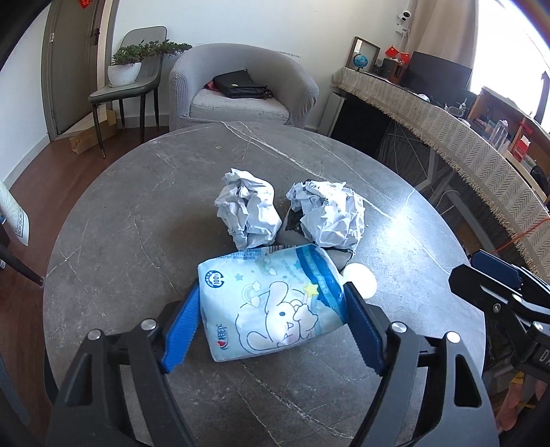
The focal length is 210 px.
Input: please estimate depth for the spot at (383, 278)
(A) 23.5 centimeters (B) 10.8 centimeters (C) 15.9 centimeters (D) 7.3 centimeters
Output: (C) 15.9 centimeters
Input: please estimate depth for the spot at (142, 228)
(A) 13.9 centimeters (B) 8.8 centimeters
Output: (A) 13.9 centimeters
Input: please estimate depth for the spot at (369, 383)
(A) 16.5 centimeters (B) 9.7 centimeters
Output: (B) 9.7 centimeters
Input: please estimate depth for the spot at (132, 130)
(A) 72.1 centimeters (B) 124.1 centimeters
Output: (B) 124.1 centimeters
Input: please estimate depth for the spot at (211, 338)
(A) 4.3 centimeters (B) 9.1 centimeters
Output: (B) 9.1 centimeters
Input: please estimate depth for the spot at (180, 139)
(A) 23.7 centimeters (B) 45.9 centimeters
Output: (A) 23.7 centimeters
